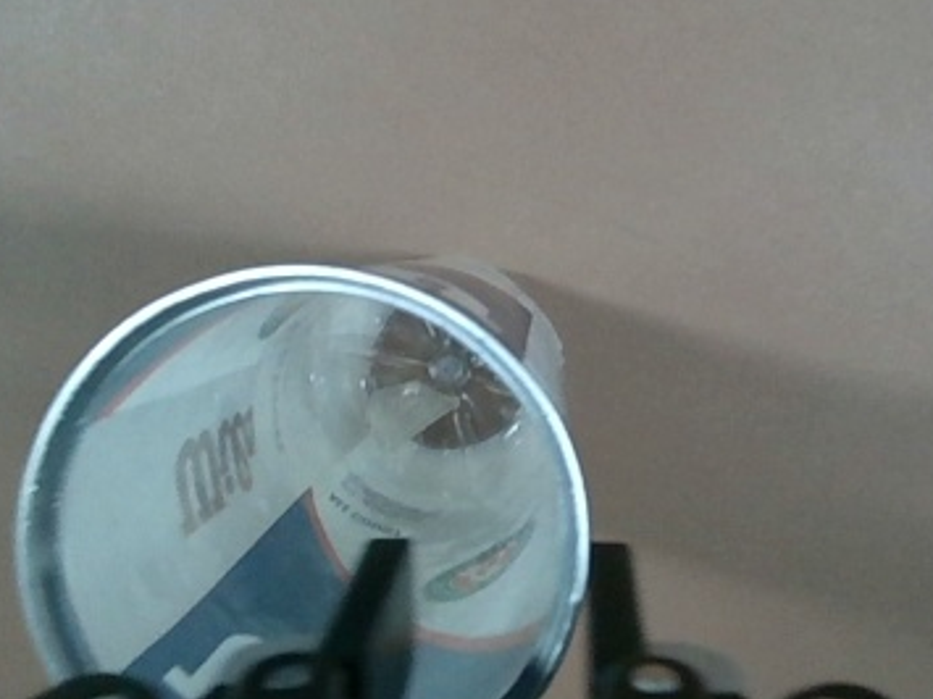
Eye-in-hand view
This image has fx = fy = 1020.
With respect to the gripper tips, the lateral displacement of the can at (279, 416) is 5.8 centimeters to the left.
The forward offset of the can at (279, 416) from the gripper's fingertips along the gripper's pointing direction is 8.5 centimeters.
